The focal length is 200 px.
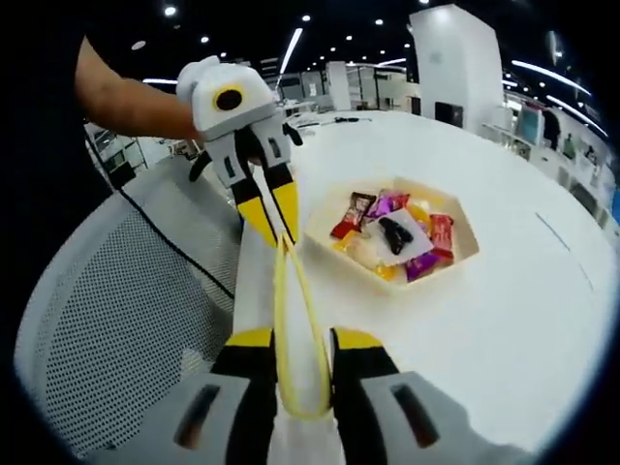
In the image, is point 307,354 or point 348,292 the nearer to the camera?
point 307,354

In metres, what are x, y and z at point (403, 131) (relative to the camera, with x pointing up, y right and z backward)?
(0.459, 0.418, -0.716)

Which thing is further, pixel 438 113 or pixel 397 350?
pixel 438 113

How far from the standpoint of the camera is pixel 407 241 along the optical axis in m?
0.18

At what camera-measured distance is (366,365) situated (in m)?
0.07

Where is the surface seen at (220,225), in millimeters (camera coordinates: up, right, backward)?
(19, -129, -288)

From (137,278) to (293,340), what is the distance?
0.15 meters

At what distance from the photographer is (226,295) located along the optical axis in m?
0.22

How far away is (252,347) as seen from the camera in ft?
0.26

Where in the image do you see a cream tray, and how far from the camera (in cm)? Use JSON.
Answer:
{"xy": [468, 232], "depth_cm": 18.4}

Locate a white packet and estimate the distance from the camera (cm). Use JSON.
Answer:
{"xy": [392, 232], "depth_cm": 19.8}

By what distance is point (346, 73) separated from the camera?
14.707ft

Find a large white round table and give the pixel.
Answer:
(523,320)

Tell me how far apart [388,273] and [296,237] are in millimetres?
96

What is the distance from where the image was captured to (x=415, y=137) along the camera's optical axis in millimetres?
632

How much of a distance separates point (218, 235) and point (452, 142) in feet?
2.75

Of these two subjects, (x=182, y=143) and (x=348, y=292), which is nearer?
(x=348, y=292)

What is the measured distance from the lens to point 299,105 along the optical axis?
14.343ft

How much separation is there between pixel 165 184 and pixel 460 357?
380 mm

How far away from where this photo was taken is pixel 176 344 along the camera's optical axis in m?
0.14

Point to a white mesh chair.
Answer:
(116, 310)
